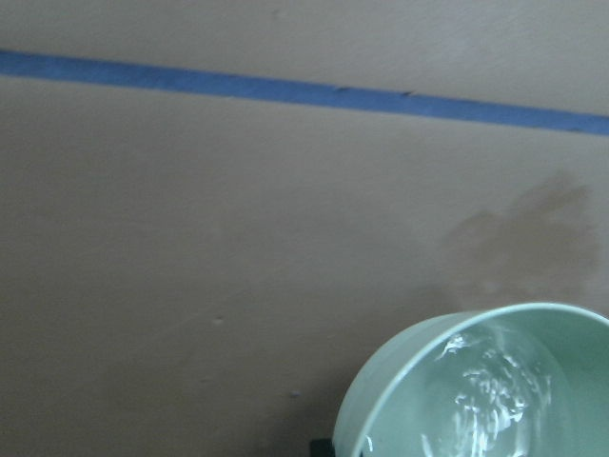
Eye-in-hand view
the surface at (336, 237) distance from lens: 19.2 centimeters
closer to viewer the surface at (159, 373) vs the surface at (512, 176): The surface at (159, 373)
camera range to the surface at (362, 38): 19.7 centimeters
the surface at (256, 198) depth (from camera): 18.6 centimeters
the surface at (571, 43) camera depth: 21.6 centimeters
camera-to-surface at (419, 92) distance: 20.1 centimeters
